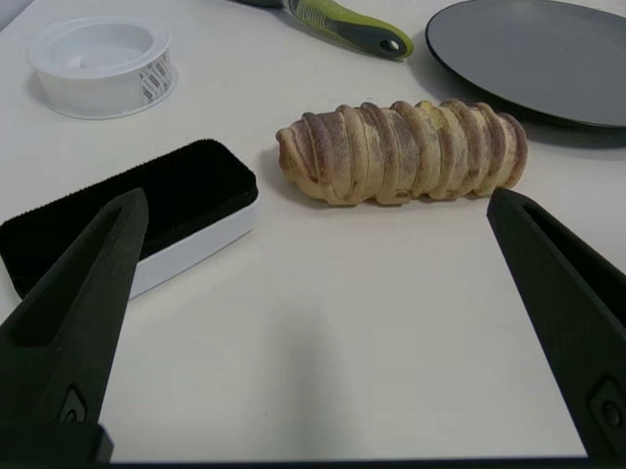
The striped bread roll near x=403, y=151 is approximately 61 millimetres in width.
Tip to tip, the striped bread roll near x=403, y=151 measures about 144 millimetres.
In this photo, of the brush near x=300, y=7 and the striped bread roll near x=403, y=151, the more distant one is the brush.
